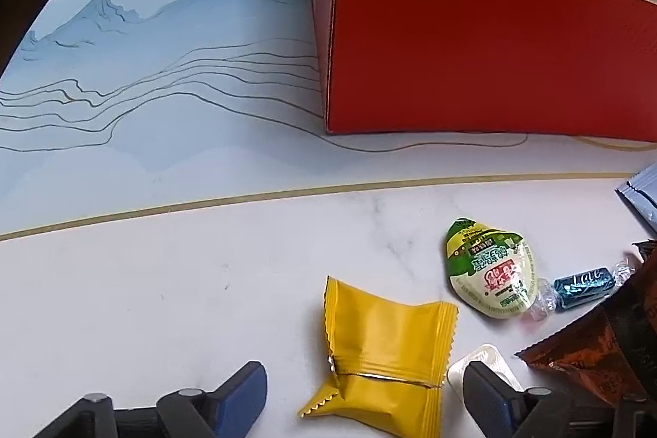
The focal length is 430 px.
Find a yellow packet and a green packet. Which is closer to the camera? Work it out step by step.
Yellow packet: at (388, 349), depth ≈ 15.5 cm
Green packet: at (491, 265), depth ≈ 17.7 cm
Depths: 15.5 < 17.7
Closer to the camera: yellow packet
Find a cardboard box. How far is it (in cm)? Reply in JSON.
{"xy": [543, 6], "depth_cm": 14.0}
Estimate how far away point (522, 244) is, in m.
0.179
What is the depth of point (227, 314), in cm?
17.4
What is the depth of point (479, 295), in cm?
17.9
